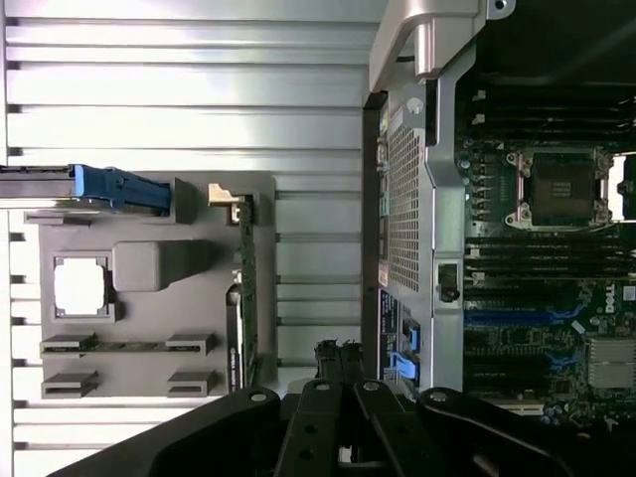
Input: Compared with the gpu near [244, 287], is the grey holder near [150, 267] farther from the camera?
Output: No
Input: What's the straight distance from the grey holder near [150, 267] over to the gpu near [244, 287]? Measure in inches.
Output: 3.3
Input: Depth check: which is nearer the camera, the spot at [581, 414] or the spot at [440, 55]?
Output: spot at [440, 55]
Input: Next, the distance between the spot at [143, 172] and the spot at [497, 311]. Measure in inches.
Output: 13.8
